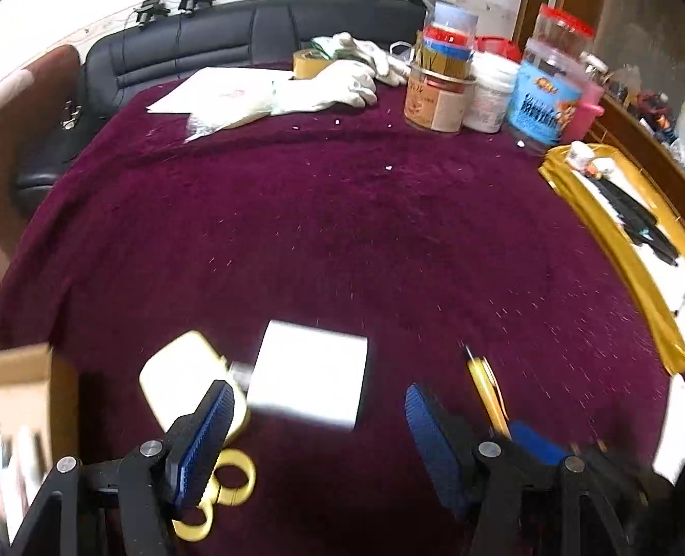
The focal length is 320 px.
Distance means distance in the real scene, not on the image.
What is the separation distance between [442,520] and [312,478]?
0.081 m

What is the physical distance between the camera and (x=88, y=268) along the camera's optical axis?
0.209m

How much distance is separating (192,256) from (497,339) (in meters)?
0.237

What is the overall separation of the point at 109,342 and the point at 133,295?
4.2cm

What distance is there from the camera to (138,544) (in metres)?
0.034

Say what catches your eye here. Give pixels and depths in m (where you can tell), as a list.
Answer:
- yellow tray [632,257]
- white charger block [310,375]: 0.148 m
- pale yellow case [187,385]: 0.150 m

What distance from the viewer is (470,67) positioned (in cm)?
30.4

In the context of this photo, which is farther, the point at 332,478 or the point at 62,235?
the point at 62,235

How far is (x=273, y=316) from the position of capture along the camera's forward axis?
0.202m

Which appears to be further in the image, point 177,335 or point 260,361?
point 177,335

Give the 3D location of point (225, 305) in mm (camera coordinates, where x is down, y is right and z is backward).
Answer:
(18, -79, -203)

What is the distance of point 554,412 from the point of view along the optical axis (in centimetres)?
17.4

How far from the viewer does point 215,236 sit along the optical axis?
23.9 centimetres

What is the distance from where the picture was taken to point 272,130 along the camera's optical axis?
33.9cm

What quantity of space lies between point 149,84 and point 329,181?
1297 mm

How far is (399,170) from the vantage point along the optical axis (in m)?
0.307

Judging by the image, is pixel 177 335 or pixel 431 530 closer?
pixel 431 530

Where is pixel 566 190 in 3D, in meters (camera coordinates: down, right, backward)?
(-0.116, 0.283, -0.313)
